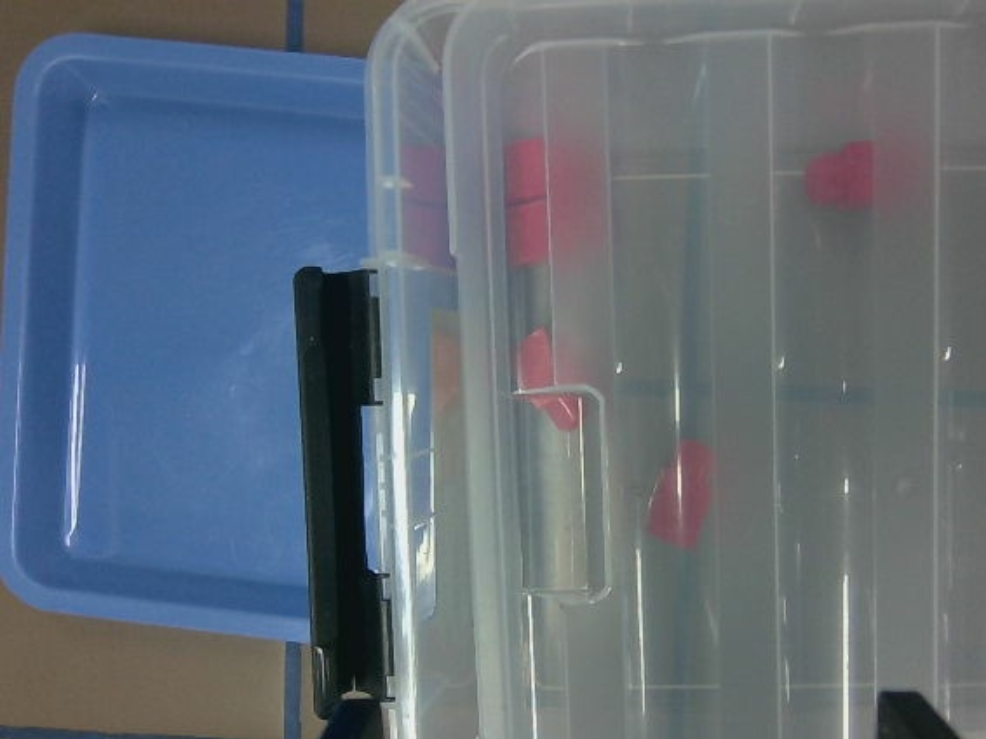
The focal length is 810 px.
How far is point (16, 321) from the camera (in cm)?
45.9
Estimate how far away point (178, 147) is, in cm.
47.4
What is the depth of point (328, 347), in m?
0.312
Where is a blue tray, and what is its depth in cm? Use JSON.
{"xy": [183, 173], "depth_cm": 47.6}
